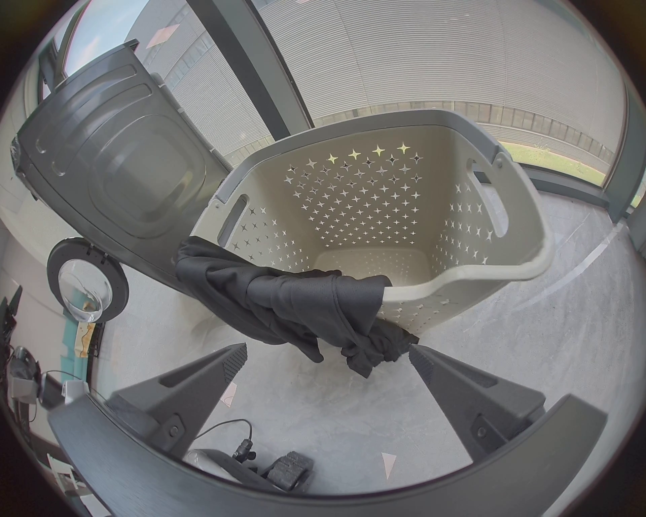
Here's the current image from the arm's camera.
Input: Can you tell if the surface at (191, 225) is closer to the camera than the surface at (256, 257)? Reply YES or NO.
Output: NO
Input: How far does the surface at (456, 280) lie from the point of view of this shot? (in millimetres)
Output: 87 mm
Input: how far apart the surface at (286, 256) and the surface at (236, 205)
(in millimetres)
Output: 174 mm
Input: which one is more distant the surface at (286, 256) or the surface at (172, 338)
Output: the surface at (172, 338)
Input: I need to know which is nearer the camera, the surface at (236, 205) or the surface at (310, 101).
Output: the surface at (236, 205)
